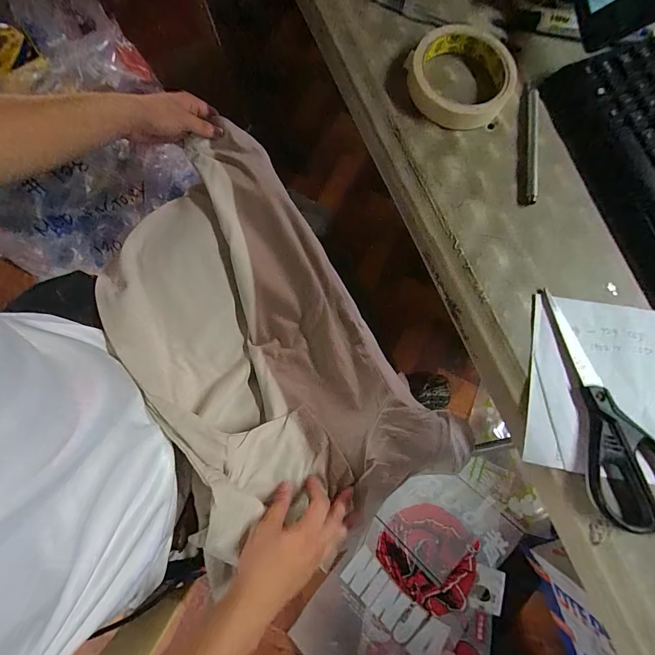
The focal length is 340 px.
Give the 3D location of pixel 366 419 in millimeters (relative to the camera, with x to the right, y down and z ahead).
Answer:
(52, 125, 461)

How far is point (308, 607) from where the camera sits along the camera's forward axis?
3.037 ft

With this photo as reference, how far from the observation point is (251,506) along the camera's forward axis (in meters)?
0.378

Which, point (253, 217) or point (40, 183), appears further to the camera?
point (40, 183)

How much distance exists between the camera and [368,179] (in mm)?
1106

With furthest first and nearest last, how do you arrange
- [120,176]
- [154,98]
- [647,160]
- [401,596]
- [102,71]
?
[401,596]
[120,176]
[102,71]
[154,98]
[647,160]

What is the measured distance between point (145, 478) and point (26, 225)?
0.598 m

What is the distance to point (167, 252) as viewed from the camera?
1.482ft

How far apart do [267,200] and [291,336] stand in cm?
20.0

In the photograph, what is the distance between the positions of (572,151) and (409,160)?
14.8 cm

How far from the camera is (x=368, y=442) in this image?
45.2 cm

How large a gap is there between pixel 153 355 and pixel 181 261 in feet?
0.444

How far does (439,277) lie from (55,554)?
35.4 cm

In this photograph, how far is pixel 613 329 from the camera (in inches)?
11.05

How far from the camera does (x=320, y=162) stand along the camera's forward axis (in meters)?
1.200

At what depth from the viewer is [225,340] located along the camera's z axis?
46.8 centimetres

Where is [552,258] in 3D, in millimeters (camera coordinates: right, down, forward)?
(195, -60, 296)

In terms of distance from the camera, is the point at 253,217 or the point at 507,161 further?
the point at 253,217

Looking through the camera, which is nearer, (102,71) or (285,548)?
(285,548)

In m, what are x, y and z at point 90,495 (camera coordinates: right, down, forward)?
(-0.183, 0.130, 0.262)

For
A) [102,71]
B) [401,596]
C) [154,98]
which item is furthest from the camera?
[401,596]

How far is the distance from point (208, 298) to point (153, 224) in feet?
0.391

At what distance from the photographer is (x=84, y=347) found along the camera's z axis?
13.53 inches
